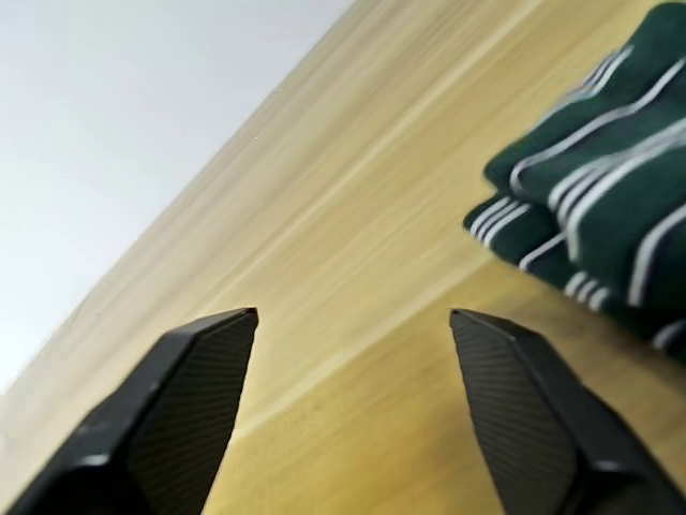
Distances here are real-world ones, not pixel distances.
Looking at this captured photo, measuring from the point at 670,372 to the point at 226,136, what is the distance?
530mm

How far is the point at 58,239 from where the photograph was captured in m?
0.515

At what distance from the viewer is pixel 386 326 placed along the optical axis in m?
0.142

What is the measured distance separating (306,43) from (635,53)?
1.398 ft

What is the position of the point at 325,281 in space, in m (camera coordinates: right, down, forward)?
(-0.012, 0.002, 0.186)

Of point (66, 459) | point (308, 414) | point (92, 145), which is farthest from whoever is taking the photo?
point (92, 145)

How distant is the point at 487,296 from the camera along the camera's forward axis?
0.121 meters

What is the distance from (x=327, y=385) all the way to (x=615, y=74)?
163 mm

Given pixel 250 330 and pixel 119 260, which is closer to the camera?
pixel 250 330

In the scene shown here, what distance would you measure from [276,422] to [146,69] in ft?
1.557

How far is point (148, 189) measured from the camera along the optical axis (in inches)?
19.72

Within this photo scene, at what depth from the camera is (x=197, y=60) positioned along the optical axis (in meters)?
0.416

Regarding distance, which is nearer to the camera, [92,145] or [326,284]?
[326,284]

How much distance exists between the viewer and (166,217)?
515mm

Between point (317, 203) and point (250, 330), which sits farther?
point (317, 203)

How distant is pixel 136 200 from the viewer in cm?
50.6

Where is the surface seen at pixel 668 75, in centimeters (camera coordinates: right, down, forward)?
(10.4, -6.6, 10.2)

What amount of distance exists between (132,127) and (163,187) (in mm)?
89

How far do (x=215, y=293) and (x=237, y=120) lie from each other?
12.50 inches

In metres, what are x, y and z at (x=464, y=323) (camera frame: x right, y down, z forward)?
(0.033, 0.012, 0.089)

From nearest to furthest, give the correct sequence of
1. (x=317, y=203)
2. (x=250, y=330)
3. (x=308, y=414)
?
(x=250, y=330) → (x=308, y=414) → (x=317, y=203)

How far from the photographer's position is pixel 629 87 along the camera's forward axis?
0.110 meters

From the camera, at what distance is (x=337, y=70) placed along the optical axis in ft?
1.214
